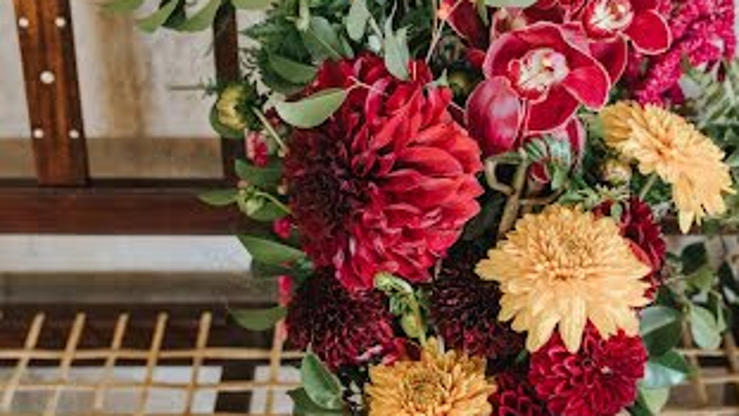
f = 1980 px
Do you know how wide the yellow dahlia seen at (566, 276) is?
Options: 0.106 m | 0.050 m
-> 0.106 m
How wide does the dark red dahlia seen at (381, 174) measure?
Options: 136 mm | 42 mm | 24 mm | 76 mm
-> 136 mm
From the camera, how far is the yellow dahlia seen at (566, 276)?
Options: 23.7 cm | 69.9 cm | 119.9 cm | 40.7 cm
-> 119.9 cm
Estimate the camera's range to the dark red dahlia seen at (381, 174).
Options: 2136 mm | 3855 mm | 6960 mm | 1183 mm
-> 1183 mm
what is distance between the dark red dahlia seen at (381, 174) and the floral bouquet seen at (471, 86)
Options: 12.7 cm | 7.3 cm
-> 12.7 cm
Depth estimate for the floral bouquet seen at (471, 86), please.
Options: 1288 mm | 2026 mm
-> 1288 mm
